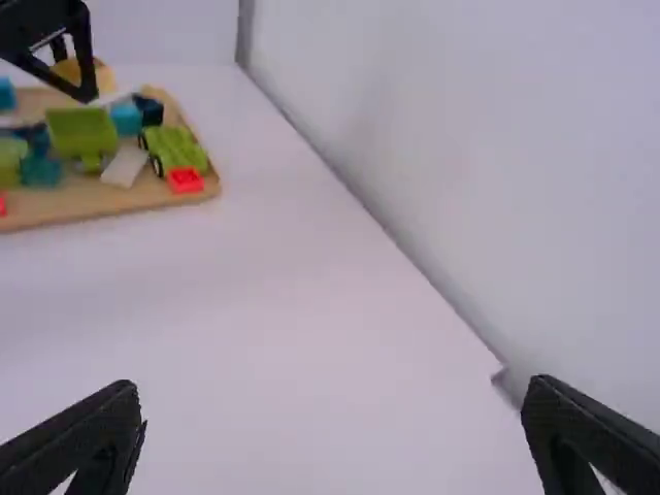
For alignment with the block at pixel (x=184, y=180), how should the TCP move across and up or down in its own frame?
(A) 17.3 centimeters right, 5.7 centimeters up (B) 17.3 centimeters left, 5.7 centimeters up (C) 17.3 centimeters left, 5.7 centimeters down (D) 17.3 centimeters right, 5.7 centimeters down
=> C
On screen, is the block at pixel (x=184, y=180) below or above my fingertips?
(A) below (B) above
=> B
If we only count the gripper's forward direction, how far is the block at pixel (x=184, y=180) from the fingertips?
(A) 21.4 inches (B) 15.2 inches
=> B
